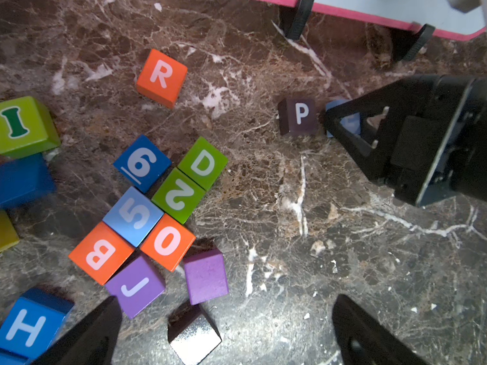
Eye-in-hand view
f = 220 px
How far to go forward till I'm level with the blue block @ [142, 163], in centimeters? about 8.5 cm
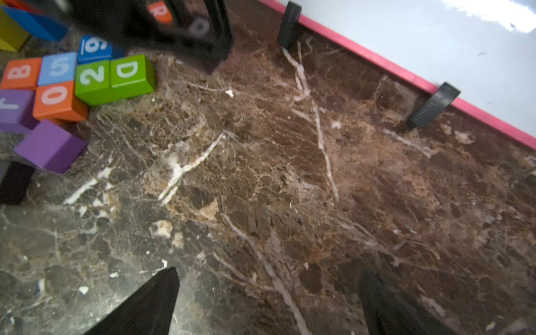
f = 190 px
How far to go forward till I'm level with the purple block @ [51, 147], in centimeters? about 7.1 cm
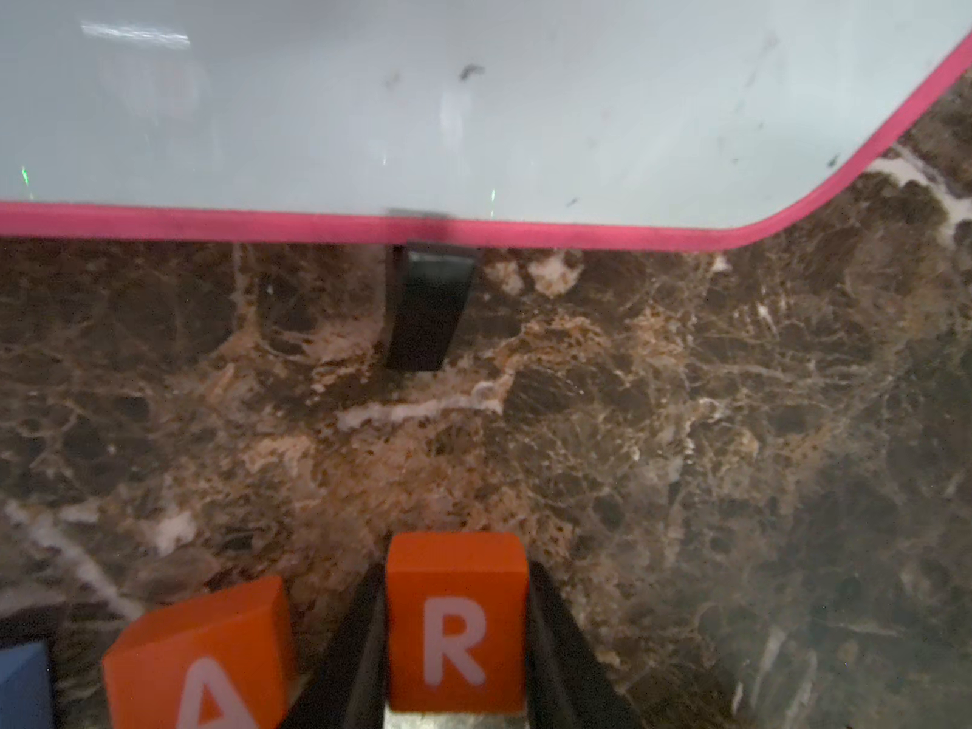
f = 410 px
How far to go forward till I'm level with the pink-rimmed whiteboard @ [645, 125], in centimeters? about 2.4 cm
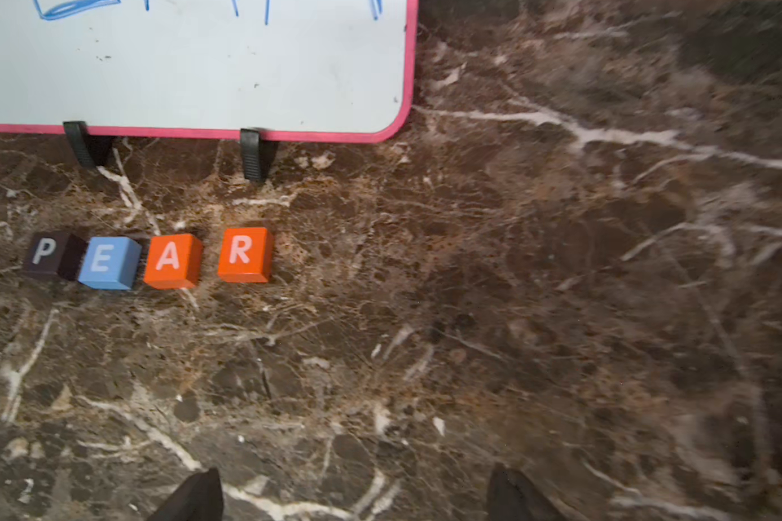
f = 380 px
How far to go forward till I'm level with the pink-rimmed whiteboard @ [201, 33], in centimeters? about 20.4 cm
